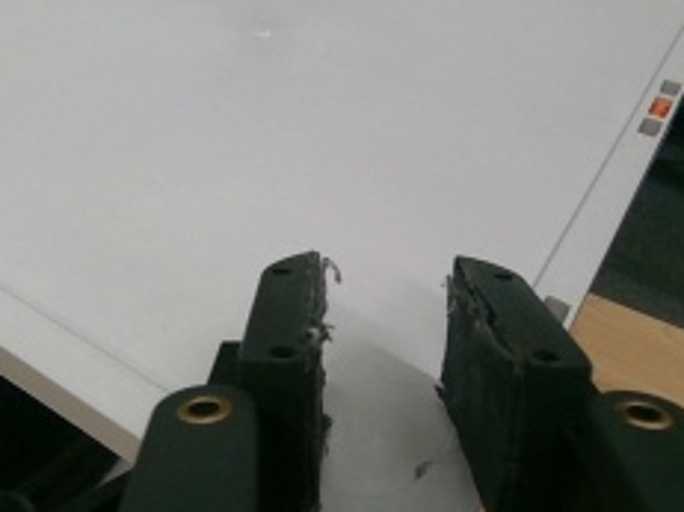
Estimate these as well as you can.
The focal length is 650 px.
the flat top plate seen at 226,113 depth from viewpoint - 17.1 centimeters
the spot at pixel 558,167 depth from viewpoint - 16.3 centimeters
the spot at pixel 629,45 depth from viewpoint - 21.5 centimeters
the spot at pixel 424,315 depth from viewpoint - 10.6 centimeters
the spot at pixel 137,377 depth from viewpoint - 9.4 centimeters
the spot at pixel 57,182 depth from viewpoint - 14.2 centimeters
